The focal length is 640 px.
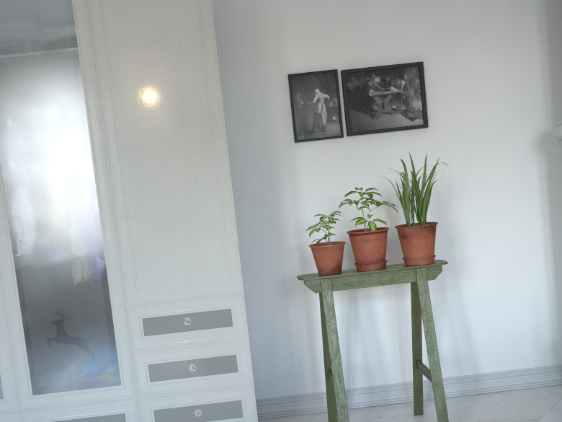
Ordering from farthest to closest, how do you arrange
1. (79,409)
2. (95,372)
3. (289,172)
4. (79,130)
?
(79,130)
(95,372)
(289,172)
(79,409)

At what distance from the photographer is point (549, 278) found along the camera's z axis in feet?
11.2

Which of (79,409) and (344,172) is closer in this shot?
(79,409)

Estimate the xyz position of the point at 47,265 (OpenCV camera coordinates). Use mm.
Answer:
(-1803, 422, 4846)

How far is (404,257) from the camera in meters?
2.88

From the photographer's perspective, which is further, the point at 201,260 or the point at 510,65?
the point at 510,65

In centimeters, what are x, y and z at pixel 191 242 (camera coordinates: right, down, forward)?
(-36, 12, 254)

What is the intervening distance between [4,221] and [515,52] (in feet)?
8.52

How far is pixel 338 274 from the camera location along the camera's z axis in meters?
2.81

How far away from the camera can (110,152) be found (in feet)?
8.21

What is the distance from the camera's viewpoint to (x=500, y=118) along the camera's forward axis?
3.38m

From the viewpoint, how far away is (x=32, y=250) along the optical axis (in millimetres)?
4861

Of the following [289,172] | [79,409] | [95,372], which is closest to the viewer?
[79,409]

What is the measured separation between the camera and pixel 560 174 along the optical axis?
3410 millimetres

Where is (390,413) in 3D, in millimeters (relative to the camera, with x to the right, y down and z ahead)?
(550, 1015, 3180)

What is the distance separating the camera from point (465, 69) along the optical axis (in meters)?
3.36

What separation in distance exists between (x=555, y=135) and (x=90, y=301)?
3.55 metres

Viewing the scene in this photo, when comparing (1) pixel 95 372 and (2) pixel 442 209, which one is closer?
(2) pixel 442 209

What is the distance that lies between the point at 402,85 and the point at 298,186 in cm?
73

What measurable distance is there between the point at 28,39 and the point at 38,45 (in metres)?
0.09

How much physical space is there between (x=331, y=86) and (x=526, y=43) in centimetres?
102

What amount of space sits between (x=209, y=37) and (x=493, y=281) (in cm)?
195

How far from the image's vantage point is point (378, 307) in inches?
132
